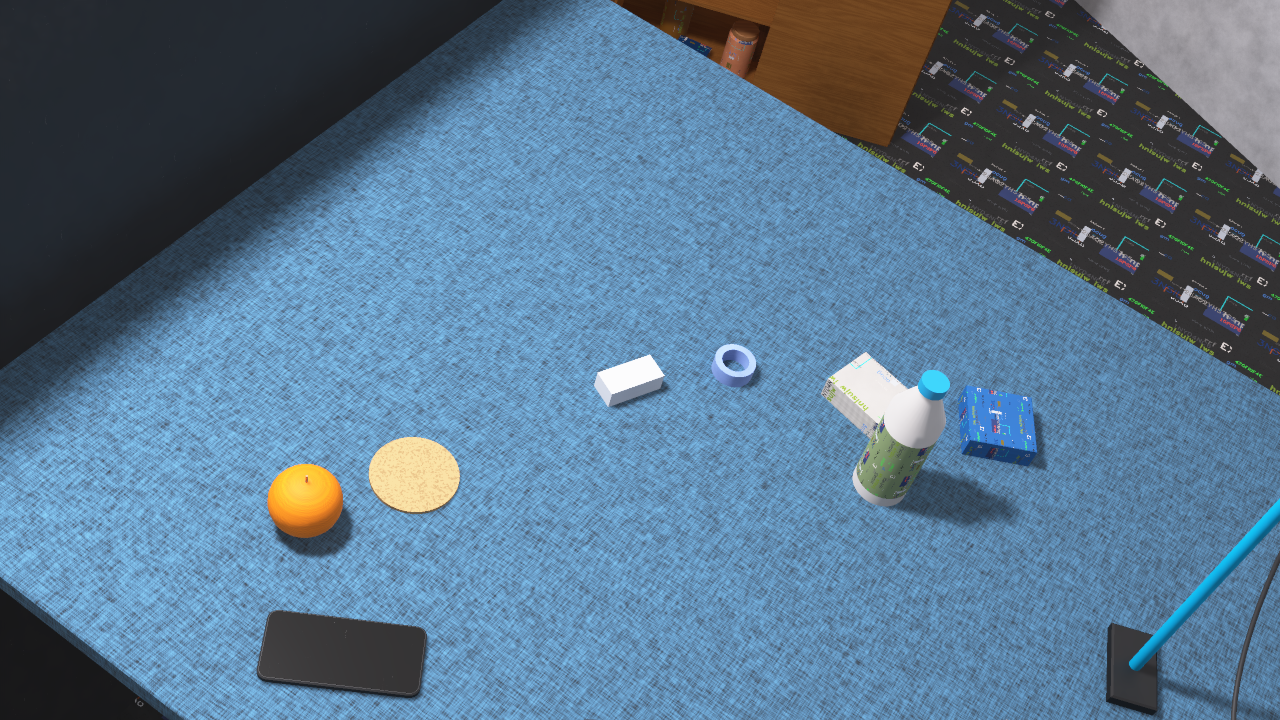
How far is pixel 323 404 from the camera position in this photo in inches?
65.28

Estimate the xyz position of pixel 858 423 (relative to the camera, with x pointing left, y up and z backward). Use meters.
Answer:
(-0.250, -0.073, -1.776)

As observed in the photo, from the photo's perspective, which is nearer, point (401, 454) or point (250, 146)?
point (401, 454)

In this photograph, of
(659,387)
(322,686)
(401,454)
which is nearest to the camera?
(322,686)

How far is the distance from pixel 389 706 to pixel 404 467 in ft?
0.883

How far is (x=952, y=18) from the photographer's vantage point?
390.9 centimetres

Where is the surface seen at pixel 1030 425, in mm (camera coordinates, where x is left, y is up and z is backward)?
(-451, -76, -1795)

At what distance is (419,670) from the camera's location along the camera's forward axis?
1.479m

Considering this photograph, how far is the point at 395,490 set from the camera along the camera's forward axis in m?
1.604

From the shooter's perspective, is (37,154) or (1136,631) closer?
(37,154)

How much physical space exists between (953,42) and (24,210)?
2.796m

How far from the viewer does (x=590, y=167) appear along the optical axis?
6.438 feet

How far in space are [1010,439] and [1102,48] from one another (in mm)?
2468

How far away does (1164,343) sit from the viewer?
1.966m

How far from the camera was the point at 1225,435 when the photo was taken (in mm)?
1887

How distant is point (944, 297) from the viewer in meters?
1.941

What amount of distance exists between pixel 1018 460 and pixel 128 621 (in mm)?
980
